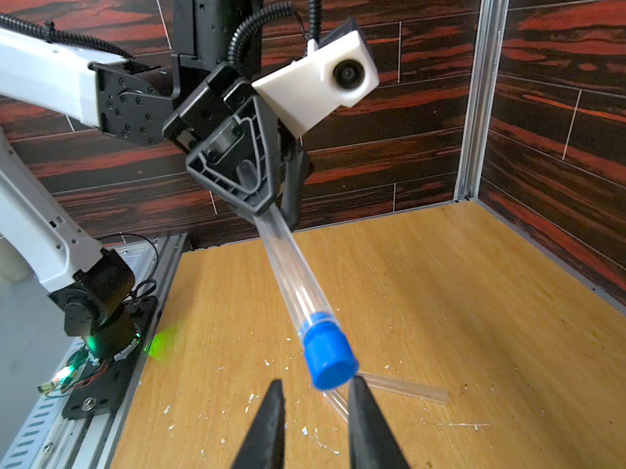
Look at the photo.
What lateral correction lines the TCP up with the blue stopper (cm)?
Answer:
right: 0.7 cm
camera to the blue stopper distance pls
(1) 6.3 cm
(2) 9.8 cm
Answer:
2
